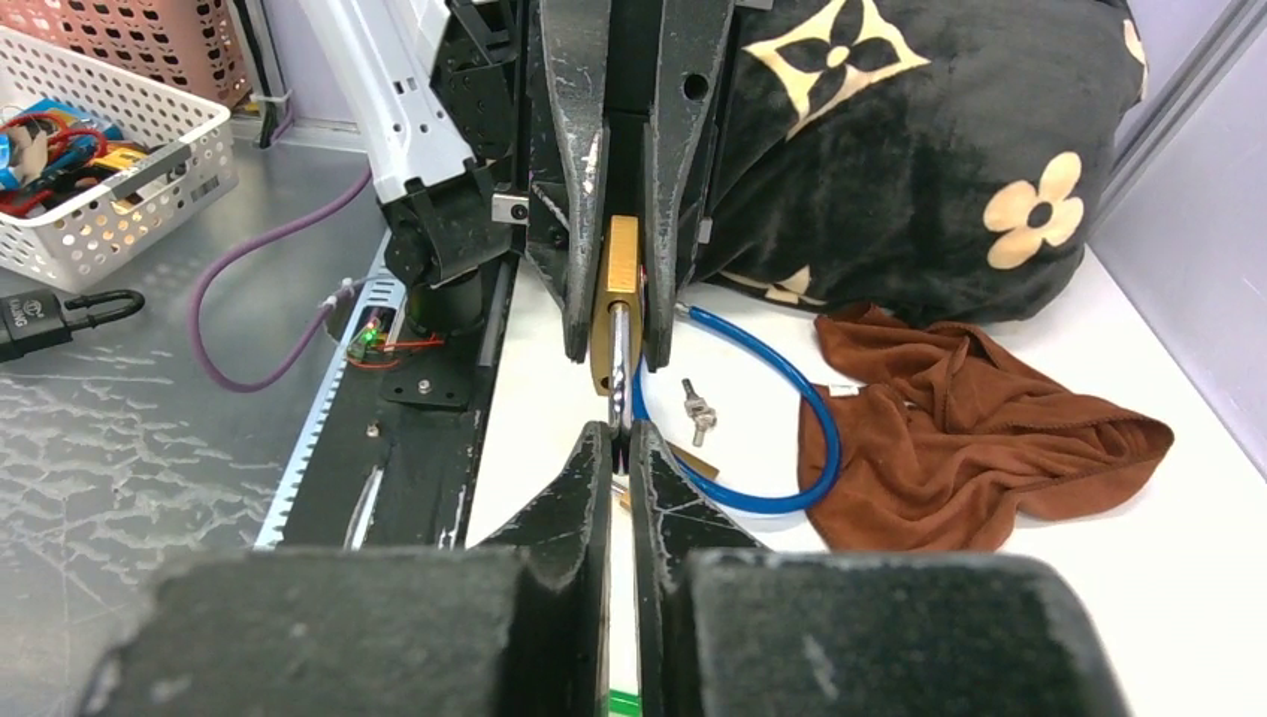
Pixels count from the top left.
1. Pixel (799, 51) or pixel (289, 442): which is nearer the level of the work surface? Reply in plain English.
Of pixel (799, 51) and pixel (289, 442), pixel (289, 442) is lower.
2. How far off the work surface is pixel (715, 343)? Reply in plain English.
Relative to the work surface, the height of pixel (715, 343) is 0.0 centimeters.
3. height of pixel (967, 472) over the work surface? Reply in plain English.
Measured up from the work surface, pixel (967, 472) is at 1.9 centimeters.
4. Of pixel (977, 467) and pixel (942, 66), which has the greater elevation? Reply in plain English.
The one that's higher is pixel (942, 66).
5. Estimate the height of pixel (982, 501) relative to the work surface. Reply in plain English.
Relative to the work surface, the height of pixel (982, 501) is 1.8 centimeters.
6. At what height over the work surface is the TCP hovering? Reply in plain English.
The tool tip's height over the work surface is 30.0 centimeters.
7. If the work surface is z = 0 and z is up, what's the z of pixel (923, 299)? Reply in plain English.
Relative to the work surface, the height of pixel (923, 299) is 5.1 centimeters.
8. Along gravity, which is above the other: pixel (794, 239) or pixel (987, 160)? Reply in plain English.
The one that's higher is pixel (987, 160).
